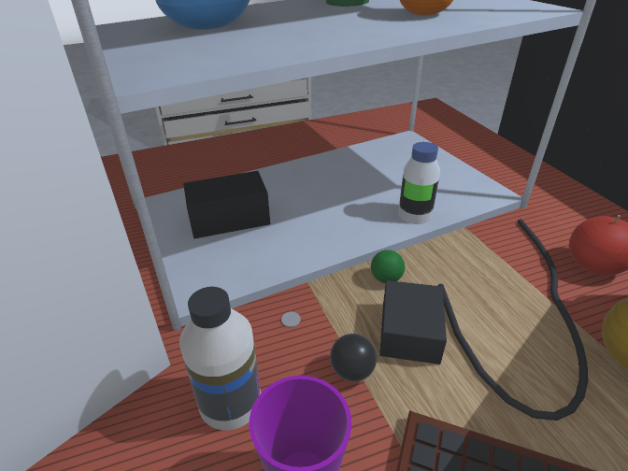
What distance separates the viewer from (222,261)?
21.09 inches

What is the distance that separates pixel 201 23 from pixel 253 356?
339mm

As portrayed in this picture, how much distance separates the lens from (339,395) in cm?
30.8

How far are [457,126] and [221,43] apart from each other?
0.56 m

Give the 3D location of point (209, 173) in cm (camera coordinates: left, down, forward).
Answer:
(17.3, -10.3, 73.1)

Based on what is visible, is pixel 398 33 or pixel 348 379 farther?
pixel 398 33

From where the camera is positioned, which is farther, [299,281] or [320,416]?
[299,281]

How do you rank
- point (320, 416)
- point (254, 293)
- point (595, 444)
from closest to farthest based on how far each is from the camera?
point (320, 416)
point (595, 444)
point (254, 293)

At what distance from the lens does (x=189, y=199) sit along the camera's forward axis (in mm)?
551

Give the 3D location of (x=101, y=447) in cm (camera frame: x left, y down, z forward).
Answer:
(17.9, 17.8, 36.7)

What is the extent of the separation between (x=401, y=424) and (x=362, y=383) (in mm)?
50

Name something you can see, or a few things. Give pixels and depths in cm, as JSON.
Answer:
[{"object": "ball", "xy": [353, 357], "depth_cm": 39.3}, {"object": "box", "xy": [413, 322], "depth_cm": 42.7}, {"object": "coin", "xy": [291, 319], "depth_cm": 47.6}]

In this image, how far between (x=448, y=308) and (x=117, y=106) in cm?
37.1

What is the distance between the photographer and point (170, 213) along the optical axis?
61.8cm

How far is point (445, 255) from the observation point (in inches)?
22.05

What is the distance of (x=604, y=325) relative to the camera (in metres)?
0.43

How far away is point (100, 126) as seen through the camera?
8.334 feet

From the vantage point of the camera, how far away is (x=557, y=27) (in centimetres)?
48.3
